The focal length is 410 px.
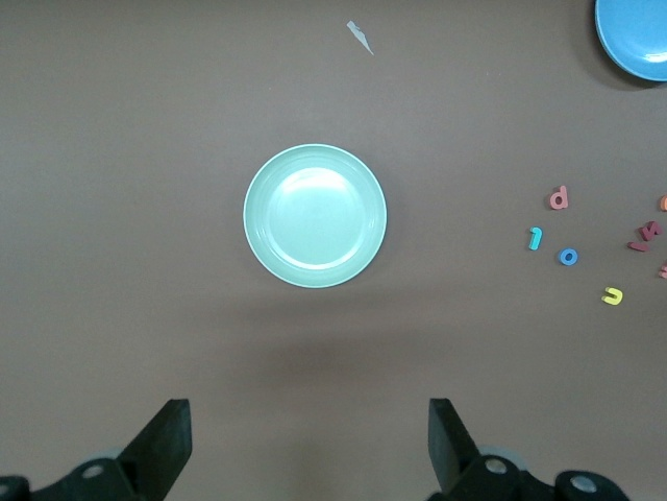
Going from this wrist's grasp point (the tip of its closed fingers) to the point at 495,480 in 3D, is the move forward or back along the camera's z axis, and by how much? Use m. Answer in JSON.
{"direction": "back", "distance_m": 0.066}

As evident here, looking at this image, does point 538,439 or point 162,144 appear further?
point 538,439

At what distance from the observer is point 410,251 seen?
589mm

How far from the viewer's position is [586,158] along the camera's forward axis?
1.890 ft

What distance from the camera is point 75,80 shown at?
21.79 inches

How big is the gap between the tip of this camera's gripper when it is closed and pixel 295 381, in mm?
468

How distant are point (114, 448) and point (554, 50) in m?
0.874

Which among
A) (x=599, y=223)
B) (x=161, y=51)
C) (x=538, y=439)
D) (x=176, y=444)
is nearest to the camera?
(x=176, y=444)

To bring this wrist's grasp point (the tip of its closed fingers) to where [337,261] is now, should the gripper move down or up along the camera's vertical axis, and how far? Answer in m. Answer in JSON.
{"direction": "up", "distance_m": 0.053}

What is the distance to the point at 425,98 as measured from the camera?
563 mm

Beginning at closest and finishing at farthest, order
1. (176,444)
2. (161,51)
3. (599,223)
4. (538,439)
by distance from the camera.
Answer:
1. (176,444)
2. (161,51)
3. (599,223)
4. (538,439)

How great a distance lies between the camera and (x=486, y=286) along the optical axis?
0.597m

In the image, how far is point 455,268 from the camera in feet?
1.947

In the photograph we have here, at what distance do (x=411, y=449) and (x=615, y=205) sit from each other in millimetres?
477

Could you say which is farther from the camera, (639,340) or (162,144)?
(639,340)

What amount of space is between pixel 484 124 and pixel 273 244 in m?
0.343

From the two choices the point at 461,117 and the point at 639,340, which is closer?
the point at 461,117

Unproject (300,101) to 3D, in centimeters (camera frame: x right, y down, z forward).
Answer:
(-5.0, -21.3, 56.1)

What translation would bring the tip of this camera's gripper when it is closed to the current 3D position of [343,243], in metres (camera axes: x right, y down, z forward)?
(0.020, -0.078, 0.416)

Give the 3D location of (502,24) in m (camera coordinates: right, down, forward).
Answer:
(0.229, -0.317, 0.552)

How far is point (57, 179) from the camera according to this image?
57.0 centimetres

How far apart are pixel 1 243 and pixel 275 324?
41.3cm

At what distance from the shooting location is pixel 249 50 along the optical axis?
1.809ft

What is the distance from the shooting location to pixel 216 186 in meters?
0.574

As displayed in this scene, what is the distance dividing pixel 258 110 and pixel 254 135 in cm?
3.5

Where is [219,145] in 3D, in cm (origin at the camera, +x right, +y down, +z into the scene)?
(-16.5, -15.4, 56.7)

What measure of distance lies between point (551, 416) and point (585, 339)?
0.131 m
